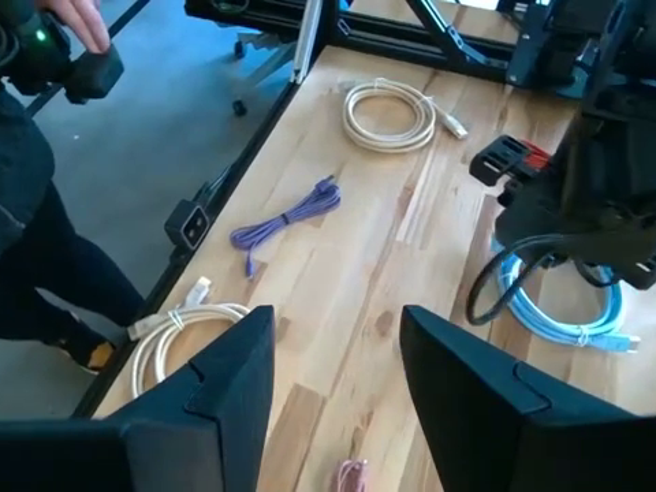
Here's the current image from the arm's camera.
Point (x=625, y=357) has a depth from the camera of 48 centimetres.
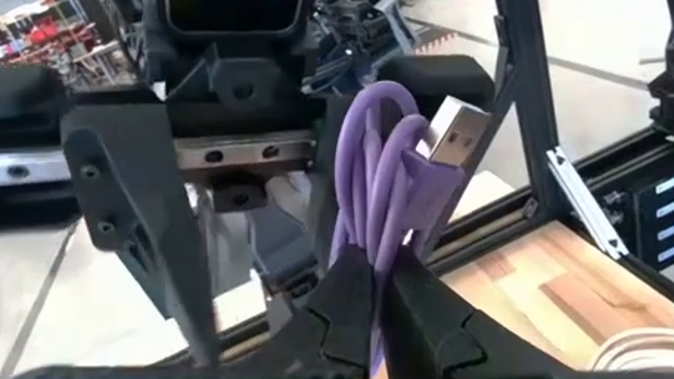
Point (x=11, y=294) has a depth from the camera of 320 centimetres.
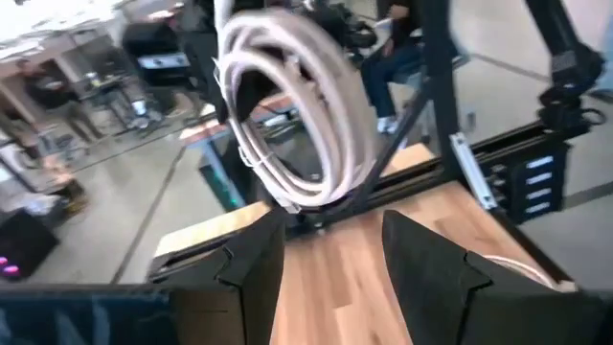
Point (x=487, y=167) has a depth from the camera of 67 centimetres.
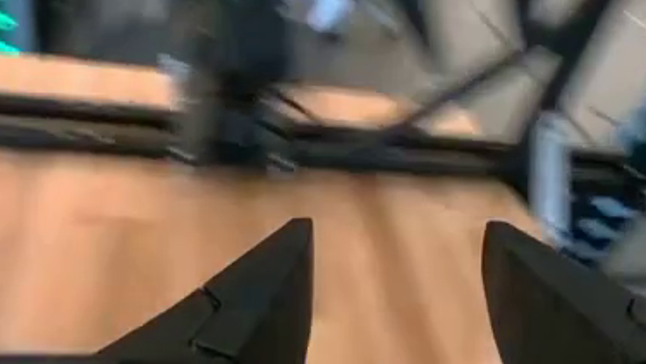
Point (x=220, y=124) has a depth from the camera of 61 centimetres.
